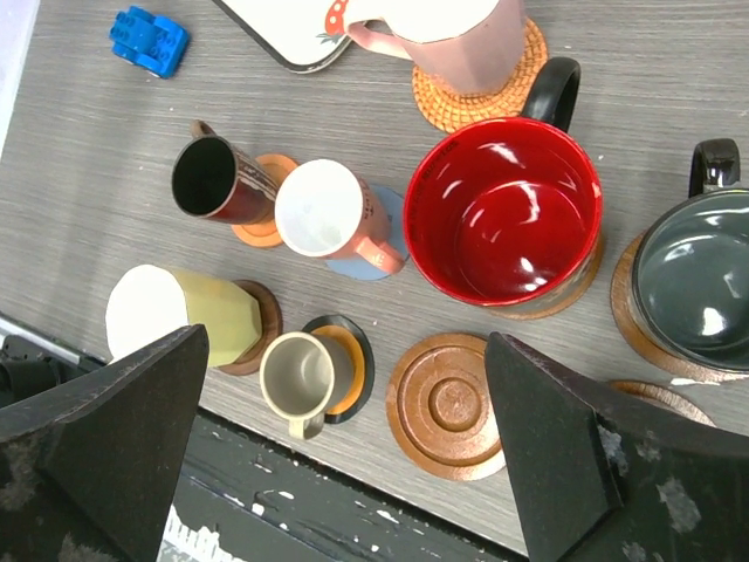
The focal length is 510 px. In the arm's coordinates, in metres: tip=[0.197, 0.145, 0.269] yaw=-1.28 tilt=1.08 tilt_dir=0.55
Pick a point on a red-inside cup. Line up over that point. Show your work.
Red-inside cup: pixel (504, 199)
Spot straight below the gripper: (498, 349)
Error right in the image: about 0.013 m
Error up in the image: about 0.108 m
Image right, in the arm's axes = (cos(yaw), sin(yaw)) = (cos(-1.28), sin(-1.28)) = (0.287, -0.958)
Image up, in the arm's axes = (-sin(yaw), cos(yaw)) = (0.958, 0.287)
Move = error right * image right + error up * image up = 0.013 * (0.287, -0.958) + 0.108 * (0.958, 0.287) = (0.107, 0.019) m
New position = tip + move = (0.197, 0.145) + (0.107, 0.019) = (0.304, 0.164) m
Distance to move = sqrt(0.107^2 + 0.019^2) = 0.109 m
Lined up already (within 0.02 m)? 0.109 >= 0.02, so no
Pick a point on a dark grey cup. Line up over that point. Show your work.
Dark grey cup: pixel (740, 258)
Spot straight below the gripper: (498, 349)
Error right in the image: about 0.150 m
Error up in the image: about 0.055 m
Image right, in the arm's axes = (cos(yaw), sin(yaw)) = (cos(-1.28), sin(-1.28)) = (0.287, -0.958)
Image up, in the arm's axes = (-sin(yaw), cos(yaw)) = (0.958, 0.287)
Move = error right * image right + error up * image up = 0.150 * (0.287, -0.958) + 0.055 * (0.958, 0.287) = (0.096, -0.128) m
New position = tip + move = (0.197, 0.145) + (0.096, -0.128) = (0.293, 0.017) m
Distance to move = sqrt(0.096^2 + (-0.128)^2) = 0.160 m
Lined up already (within 0.02 m)? 0.160 >= 0.02, so no
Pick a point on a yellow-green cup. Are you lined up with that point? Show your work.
Yellow-green cup: pixel (164, 299)
Spot straight below the gripper: (498, 349)
Error right in the image: about -0.214 m
Error up in the image: about 0.035 m
Image right, in the arm's axes = (cos(yaw), sin(yaw)) = (cos(-1.28), sin(-1.28)) = (0.287, -0.958)
Image up, in the arm's axes = (-sin(yaw), cos(yaw)) = (0.958, 0.287)
Move = error right * image right + error up * image up = -0.214 * (0.287, -0.958) + 0.035 * (0.958, 0.287) = (-0.028, 0.215) m
New position = tip + move = (0.197, 0.145) + (-0.028, 0.215) = (0.169, 0.360) m
Distance to move = sqrt((-0.028)^2 + 0.215^2) = 0.217 m
Lined up (within 0.02 m)? 0.217 >= 0.02, so no
